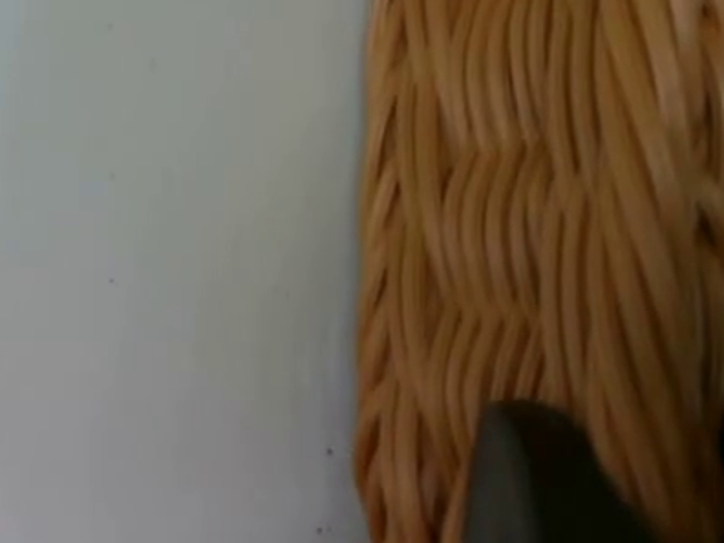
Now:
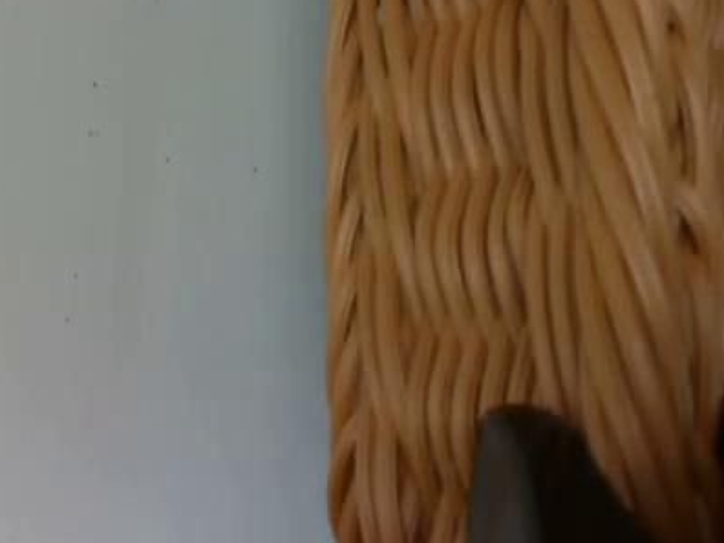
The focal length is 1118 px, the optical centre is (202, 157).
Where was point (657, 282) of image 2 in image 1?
moved
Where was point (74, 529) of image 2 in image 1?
out of view
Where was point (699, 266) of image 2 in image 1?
moved
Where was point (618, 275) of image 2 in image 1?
moved
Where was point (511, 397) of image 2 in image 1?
moved
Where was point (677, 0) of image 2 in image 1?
moved
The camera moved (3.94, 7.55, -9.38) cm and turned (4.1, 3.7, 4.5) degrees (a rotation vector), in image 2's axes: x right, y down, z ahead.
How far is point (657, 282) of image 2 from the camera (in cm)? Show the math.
In image 1: it moved, so can't triangulate
Depth: about 11.3 cm
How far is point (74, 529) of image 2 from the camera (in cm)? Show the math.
In image 1: out of view, so can't triangulate
Depth: about 24.2 cm
